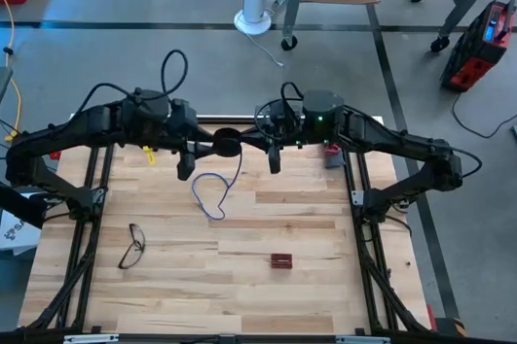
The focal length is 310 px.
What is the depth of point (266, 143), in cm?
67.5
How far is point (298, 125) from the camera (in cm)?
65.9
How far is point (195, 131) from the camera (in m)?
0.697
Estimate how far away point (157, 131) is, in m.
0.626
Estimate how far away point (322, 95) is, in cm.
59.4
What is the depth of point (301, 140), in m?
0.667
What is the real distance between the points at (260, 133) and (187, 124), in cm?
17.1
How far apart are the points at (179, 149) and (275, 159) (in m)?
0.202
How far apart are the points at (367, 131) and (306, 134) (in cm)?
12.1
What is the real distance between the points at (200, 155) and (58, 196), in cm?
43.3
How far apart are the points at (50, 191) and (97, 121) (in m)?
0.347
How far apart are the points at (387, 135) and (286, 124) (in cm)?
21.5
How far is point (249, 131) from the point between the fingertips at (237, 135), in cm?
3.2
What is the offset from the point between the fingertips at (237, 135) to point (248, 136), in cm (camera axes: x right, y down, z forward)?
2.5, 0.4, -2.1
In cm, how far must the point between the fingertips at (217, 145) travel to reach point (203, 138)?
3.7
